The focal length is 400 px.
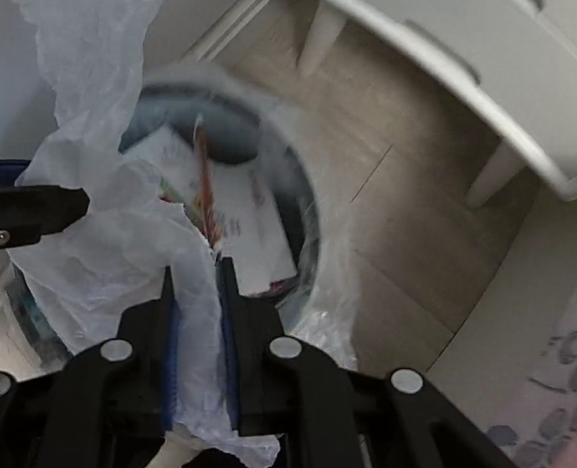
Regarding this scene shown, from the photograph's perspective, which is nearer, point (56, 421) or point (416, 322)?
point (56, 421)

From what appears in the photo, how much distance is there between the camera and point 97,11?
0.397 ft

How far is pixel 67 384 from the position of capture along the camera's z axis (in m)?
0.060

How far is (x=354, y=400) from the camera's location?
0.074 metres

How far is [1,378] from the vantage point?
2.28 inches

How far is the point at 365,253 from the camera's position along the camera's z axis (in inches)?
22.31

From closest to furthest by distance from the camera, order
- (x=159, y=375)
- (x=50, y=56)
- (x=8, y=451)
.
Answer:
(x=8, y=451) → (x=159, y=375) → (x=50, y=56)

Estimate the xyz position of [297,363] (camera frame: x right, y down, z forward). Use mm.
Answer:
(3, 25, 75)

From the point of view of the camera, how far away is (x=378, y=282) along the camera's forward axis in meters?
0.564

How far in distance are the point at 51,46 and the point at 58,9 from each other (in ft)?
0.055

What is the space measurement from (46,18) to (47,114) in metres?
0.351

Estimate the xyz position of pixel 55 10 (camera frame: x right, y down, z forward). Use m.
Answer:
(-0.089, -0.088, 0.118)

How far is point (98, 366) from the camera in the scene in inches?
2.60

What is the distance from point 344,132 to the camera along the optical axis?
583mm

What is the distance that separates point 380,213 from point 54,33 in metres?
0.509

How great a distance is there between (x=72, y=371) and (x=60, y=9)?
0.449ft

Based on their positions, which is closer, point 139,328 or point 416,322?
point 139,328

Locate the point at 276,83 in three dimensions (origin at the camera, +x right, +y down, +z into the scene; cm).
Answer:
(-1.3, -23.4, 58.7)

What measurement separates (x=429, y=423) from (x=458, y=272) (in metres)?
0.561

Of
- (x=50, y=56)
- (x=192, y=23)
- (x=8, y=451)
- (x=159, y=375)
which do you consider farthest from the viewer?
(x=192, y=23)

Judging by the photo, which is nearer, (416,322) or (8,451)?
(8,451)

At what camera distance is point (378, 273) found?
1.855 feet

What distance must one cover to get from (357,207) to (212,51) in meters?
0.329
